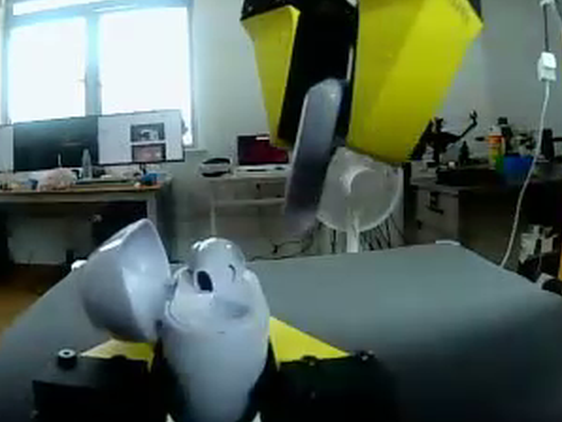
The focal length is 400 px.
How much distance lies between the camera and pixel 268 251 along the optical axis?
2685 mm

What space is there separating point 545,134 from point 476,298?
2800 mm

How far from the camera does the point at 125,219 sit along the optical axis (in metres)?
2.120

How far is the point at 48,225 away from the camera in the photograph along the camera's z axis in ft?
8.321

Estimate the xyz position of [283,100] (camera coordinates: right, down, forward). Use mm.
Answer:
(1, -26, 93)

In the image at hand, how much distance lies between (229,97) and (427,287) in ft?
7.916

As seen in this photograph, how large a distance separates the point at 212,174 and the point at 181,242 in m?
0.710

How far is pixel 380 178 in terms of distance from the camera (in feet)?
3.794

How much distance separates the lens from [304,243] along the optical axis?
8.866 ft

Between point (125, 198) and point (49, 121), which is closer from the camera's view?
point (125, 198)

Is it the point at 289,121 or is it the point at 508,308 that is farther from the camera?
the point at 508,308

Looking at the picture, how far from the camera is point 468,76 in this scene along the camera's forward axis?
105.33 inches

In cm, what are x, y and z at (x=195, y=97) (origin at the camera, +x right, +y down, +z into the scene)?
(-59.0, -79.7, 264.6)

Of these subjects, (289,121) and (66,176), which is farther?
(66,176)

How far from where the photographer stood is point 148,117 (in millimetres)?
2326

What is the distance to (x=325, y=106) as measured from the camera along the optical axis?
7.8cm

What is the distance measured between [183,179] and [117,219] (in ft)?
1.999

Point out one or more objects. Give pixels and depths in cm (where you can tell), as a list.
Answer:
- pale earbud [308,140]: 8.0 cm
- open white earbud case [195,313]
